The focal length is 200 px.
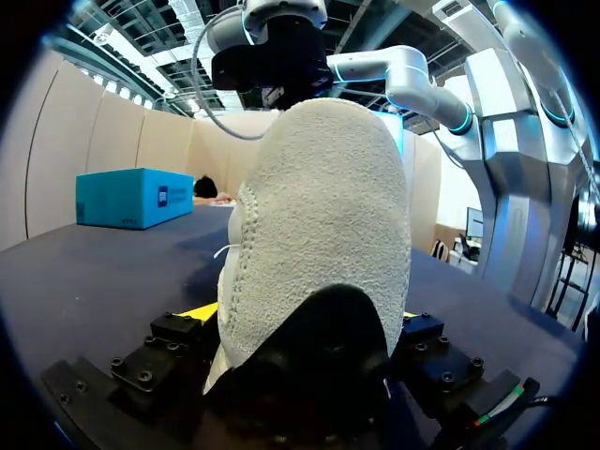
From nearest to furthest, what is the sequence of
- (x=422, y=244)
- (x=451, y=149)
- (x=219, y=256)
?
(x=219, y=256) < (x=451, y=149) < (x=422, y=244)

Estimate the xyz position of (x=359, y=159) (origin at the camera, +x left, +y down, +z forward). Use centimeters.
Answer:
(-1.9, -2.2, 5.7)

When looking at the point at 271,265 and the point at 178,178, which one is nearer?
the point at 271,265

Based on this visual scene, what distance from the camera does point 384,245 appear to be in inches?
2.22

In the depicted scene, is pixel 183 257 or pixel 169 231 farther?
pixel 169 231

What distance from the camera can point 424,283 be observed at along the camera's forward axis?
0.224 metres

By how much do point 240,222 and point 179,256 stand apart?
24.2 cm

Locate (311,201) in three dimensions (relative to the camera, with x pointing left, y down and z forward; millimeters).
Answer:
(-4, -8, 56)

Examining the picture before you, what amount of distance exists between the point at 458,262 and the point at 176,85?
6.162m

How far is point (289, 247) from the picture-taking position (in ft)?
0.184

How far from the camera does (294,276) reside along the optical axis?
0.180ft

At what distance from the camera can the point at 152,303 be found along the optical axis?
0.420ft

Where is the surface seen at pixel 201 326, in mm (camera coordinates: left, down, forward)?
(41, 41, 69)

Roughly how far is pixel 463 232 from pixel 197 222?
293.8 centimetres

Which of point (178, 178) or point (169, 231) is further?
point (178, 178)

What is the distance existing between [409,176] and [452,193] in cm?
86.8

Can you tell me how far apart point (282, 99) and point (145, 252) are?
0.281 metres

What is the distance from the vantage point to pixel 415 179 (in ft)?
7.485

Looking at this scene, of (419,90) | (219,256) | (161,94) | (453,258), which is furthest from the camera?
(161,94)

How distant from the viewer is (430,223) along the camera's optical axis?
2.513 m

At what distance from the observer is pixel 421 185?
233.2cm

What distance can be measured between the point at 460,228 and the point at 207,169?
11.665 ft

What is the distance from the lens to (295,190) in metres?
0.057
